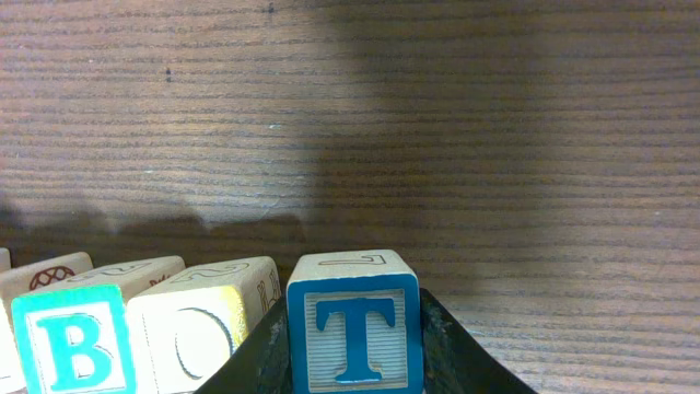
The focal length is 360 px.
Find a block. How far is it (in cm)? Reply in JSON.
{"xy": [353, 296], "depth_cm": 8.0}
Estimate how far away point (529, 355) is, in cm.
10.9
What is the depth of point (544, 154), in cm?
10.5
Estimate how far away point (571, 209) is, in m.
0.10
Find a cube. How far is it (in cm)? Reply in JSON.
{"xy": [195, 315], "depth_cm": 8.4}
